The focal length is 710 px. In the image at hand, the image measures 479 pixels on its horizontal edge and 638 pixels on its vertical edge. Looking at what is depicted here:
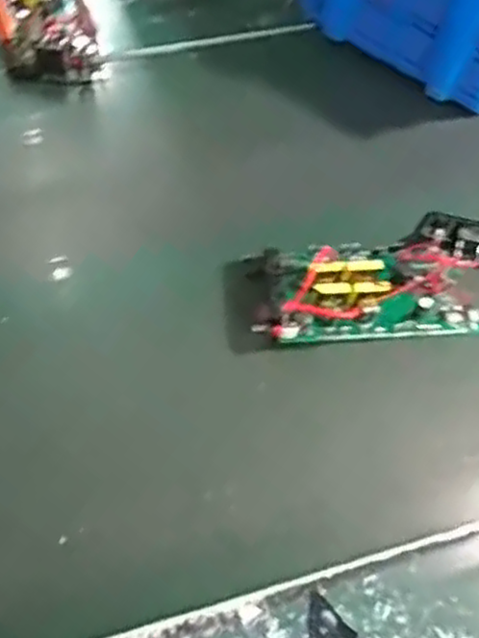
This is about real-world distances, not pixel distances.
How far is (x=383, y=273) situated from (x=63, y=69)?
0.543 m

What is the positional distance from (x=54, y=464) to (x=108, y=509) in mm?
79

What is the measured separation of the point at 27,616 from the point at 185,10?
0.915 m

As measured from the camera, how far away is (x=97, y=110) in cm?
105.9

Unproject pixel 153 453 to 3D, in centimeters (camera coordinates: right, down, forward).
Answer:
(-10.1, 15.5, 83.1)

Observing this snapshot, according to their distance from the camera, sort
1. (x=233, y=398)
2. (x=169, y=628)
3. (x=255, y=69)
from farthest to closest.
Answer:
1. (x=255, y=69)
2. (x=233, y=398)
3. (x=169, y=628)

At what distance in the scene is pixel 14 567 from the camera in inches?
29.80

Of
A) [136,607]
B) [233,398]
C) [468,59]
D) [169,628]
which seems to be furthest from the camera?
[468,59]

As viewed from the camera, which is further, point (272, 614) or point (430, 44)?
point (430, 44)

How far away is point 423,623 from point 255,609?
0.515 feet

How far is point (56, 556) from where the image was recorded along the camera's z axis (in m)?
0.770

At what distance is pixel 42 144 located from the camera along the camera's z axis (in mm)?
1057

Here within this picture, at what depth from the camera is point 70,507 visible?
79.3 centimetres

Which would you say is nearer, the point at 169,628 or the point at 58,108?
the point at 169,628

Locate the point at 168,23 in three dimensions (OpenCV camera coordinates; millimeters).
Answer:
(-115, -484, 1116)

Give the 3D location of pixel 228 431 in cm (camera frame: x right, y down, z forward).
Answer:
(-1.4, 13.1, 83.8)

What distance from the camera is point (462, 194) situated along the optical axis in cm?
134.9

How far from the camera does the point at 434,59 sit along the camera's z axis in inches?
40.09

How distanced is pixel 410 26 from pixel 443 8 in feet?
0.187

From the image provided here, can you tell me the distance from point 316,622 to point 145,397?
12.16 inches

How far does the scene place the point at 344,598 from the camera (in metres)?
0.693

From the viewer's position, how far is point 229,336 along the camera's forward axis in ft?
2.823

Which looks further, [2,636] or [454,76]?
[454,76]
